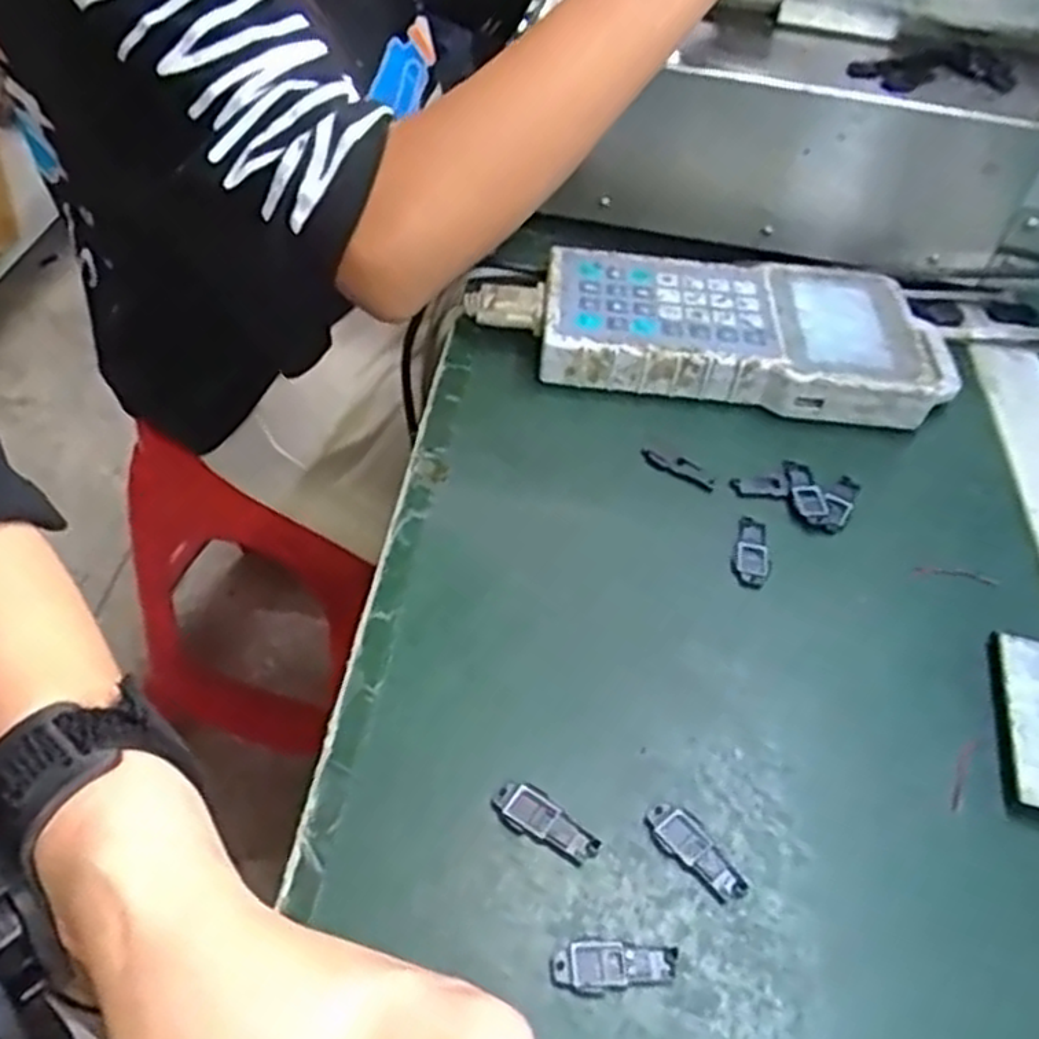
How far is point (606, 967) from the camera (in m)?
0.30
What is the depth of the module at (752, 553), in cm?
42.8
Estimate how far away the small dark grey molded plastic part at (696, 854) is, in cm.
32.9
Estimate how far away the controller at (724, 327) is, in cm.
51.6
